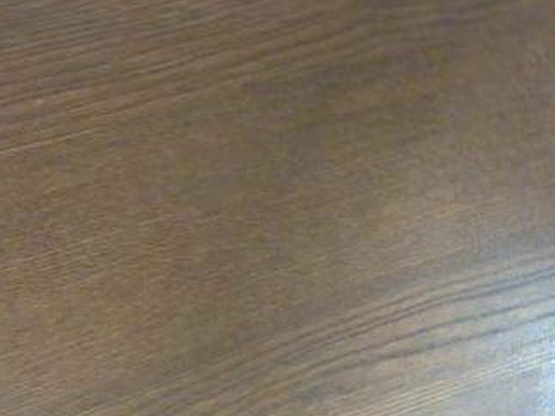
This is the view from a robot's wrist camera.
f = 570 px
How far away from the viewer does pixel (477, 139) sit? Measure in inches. 12.8 inches.
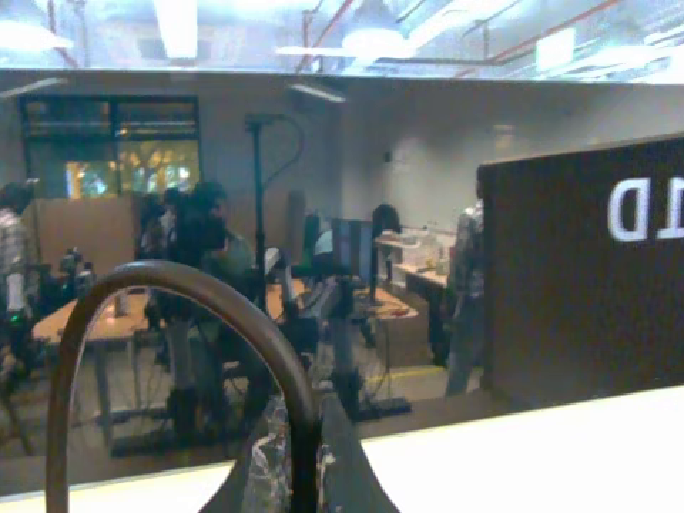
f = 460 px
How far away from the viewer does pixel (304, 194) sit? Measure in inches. 22.5 inches.
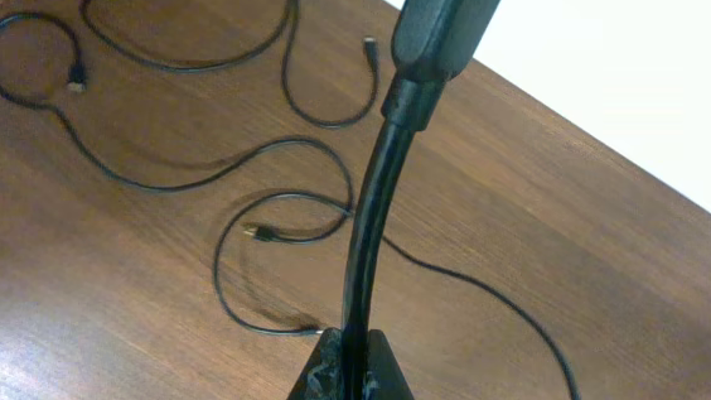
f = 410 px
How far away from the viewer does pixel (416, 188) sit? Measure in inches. 20.3 inches.
